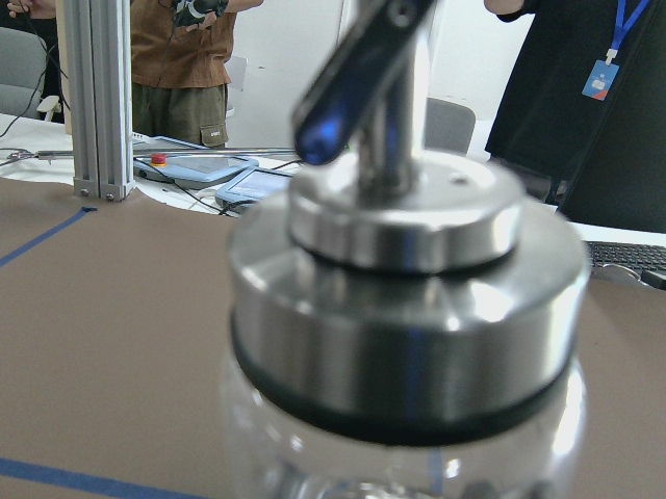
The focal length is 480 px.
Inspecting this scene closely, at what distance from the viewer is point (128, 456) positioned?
279 millimetres

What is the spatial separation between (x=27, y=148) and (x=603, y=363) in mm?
1165

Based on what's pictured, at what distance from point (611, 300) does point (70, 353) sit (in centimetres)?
55.9

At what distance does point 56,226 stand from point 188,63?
1.130 m

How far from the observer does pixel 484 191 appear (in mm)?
256

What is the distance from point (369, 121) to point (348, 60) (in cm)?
4.6

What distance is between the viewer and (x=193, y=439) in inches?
11.68

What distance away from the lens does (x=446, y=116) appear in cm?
203.9

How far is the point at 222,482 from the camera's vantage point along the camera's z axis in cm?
27.3

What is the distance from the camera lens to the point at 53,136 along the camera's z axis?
1182 mm

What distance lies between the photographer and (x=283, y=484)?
9.10 inches

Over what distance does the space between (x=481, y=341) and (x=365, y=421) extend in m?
0.064

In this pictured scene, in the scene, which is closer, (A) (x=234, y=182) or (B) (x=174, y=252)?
(B) (x=174, y=252)

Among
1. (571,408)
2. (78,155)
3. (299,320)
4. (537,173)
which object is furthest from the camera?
(537,173)

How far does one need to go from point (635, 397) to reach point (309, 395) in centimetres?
32.6

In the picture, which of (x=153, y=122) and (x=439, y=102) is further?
(x=439, y=102)

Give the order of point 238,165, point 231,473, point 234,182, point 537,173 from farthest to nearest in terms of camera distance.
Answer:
point 537,173 > point 238,165 > point 234,182 > point 231,473

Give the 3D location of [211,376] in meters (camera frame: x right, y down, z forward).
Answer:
(-0.089, 0.094, 0.350)

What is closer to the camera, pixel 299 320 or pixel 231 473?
pixel 299 320

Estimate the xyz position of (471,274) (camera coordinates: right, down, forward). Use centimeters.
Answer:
(6.7, 1.3, 23.5)

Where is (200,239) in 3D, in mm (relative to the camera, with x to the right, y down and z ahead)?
(-153, -9, 549)

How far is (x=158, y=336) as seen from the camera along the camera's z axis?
38.3 centimetres

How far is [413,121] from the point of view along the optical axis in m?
0.216
